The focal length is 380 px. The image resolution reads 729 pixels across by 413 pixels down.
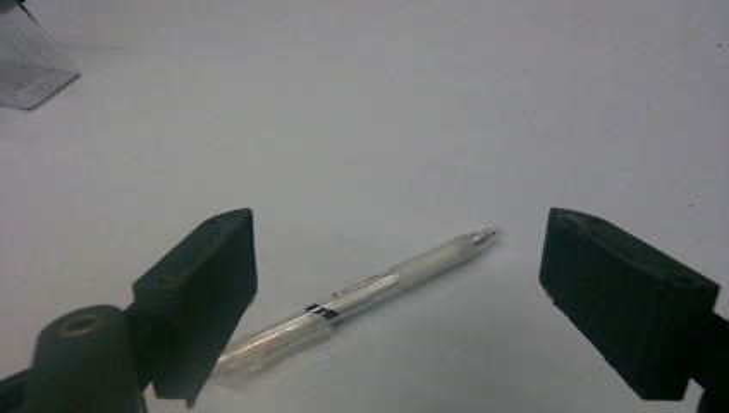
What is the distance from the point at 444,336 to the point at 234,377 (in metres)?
0.090

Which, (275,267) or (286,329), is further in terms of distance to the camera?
(275,267)

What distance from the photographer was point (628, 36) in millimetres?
261

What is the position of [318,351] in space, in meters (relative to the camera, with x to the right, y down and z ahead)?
(-0.019, 0.062, 0.159)

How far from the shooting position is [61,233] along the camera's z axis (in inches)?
8.96

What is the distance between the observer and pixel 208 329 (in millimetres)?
73

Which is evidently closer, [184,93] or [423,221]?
[423,221]

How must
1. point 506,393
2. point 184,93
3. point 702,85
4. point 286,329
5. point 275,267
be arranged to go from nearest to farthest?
point 506,393 < point 286,329 < point 275,267 < point 702,85 < point 184,93

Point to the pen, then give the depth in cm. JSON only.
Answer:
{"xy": [370, 288], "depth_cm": 16.4}

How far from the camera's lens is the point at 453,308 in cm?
16.1

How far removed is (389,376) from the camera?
0.487 ft

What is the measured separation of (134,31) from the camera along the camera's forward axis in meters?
0.406

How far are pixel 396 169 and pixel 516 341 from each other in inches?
4.32

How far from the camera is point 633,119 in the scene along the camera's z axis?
0.696 ft

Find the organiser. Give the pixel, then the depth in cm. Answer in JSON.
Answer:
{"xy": [30, 66], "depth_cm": 32.4}

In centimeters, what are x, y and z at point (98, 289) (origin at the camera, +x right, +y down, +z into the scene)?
(-14.1, 4.5, 19.7)

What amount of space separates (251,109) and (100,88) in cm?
17.0

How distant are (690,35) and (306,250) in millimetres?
290

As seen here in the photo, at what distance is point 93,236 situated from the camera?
0.728 ft
